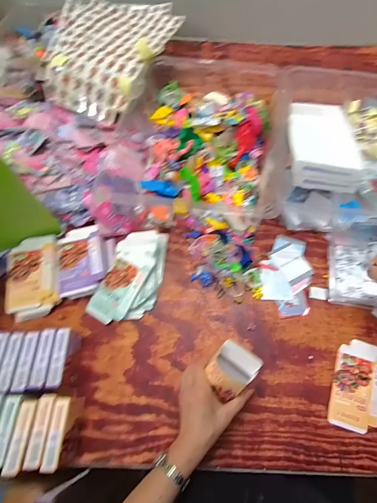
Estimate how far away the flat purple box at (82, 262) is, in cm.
62.2
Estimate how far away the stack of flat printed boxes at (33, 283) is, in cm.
60.5
